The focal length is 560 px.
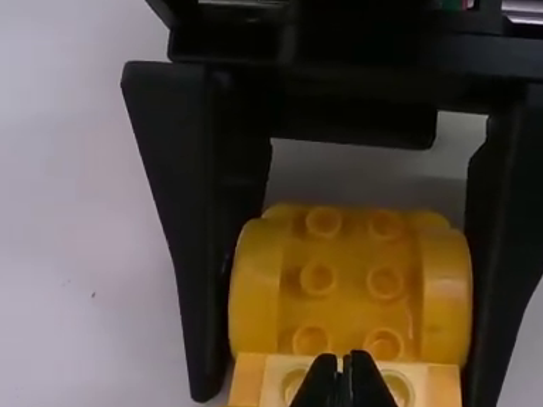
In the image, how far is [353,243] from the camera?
5.19 inches

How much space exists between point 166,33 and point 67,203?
0.277 ft

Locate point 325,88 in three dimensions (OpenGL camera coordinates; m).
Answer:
(0.011, 0.024, -0.113)

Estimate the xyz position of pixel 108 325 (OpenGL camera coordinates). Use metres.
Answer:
(-0.043, -0.032, -0.153)

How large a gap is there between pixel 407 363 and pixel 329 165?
7.9 cm

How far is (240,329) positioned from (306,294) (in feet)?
0.054

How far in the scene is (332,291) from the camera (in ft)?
0.415

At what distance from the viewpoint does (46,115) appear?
0.201m

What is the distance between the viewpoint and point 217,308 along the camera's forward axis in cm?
12.9

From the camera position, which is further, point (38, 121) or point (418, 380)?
point (38, 121)

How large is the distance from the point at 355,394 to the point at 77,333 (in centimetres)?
9.9

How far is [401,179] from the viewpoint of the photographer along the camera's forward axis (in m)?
0.174

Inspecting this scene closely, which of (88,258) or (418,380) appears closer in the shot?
(418,380)

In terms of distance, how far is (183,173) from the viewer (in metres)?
0.115

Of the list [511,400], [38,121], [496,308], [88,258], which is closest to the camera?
[496,308]

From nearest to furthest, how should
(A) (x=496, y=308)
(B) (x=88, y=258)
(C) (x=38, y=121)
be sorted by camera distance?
(A) (x=496, y=308)
(B) (x=88, y=258)
(C) (x=38, y=121)

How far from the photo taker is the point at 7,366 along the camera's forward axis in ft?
0.489

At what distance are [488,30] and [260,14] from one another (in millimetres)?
44

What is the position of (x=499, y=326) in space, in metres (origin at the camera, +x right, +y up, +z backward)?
(0.046, -0.025, -0.107)

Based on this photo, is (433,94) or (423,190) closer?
(433,94)

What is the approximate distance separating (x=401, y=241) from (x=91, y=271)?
0.289 feet

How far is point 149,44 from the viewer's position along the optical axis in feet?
0.723

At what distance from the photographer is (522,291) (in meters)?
0.103
